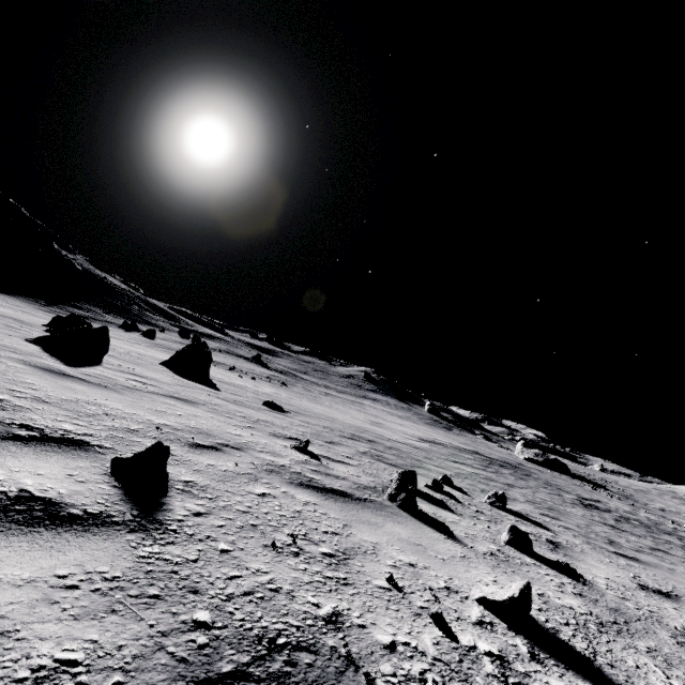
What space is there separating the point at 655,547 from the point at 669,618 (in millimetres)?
8963

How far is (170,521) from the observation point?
68.9 inches

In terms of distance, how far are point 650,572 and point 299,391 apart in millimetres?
23724

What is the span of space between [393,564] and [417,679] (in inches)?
37.0

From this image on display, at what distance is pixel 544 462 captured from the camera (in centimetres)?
4553

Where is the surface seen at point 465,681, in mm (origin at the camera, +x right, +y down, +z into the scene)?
(463, 1280, 1294)

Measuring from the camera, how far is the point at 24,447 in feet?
6.67

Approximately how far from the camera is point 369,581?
1.82 meters

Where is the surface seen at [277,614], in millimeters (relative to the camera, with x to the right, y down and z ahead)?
(-249, 1045, 1314)

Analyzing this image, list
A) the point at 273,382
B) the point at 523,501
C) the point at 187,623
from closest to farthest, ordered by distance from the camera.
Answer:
1. the point at 187,623
2. the point at 523,501
3. the point at 273,382

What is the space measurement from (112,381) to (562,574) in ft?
21.2

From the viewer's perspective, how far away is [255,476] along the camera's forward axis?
9.89ft

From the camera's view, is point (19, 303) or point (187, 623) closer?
point (187, 623)

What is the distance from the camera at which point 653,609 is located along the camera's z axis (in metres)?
3.09

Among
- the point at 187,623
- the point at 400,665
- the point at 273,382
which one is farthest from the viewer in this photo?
the point at 273,382

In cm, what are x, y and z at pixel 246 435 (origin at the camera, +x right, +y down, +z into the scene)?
(-136, 132, 487)

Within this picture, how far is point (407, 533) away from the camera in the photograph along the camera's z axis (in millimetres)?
2869

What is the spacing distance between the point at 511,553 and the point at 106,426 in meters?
3.97

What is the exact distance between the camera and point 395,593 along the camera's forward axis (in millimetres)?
1787

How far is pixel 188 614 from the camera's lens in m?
1.16

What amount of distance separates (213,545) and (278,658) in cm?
70

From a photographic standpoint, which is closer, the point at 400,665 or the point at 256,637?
the point at 256,637

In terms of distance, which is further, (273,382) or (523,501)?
(273,382)
